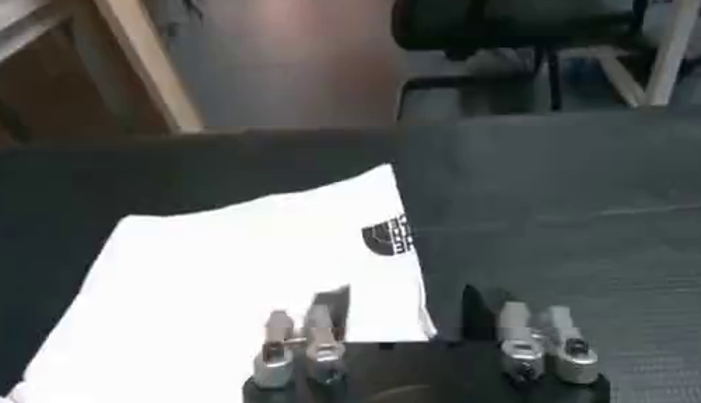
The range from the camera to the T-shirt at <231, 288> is 10 inches.
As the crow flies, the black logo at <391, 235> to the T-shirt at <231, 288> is 4 inches.
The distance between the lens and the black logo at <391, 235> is 10 inches.
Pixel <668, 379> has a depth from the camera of 7 inches.
